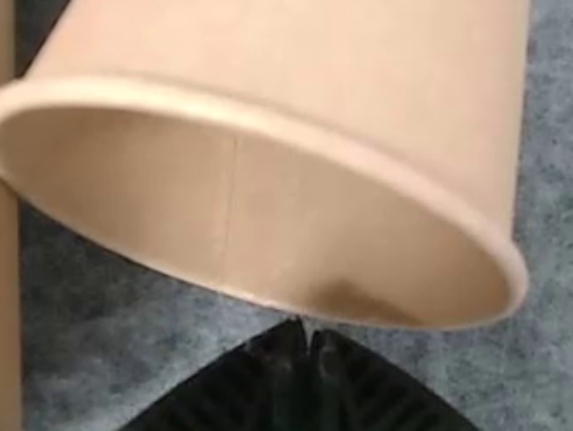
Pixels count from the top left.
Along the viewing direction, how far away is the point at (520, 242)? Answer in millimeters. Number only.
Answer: 145
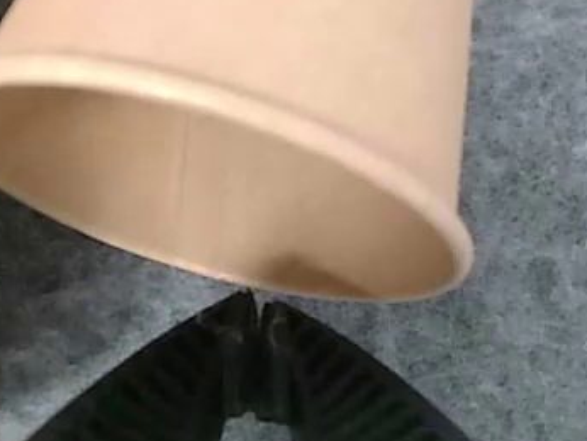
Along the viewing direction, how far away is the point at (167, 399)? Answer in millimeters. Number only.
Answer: 102
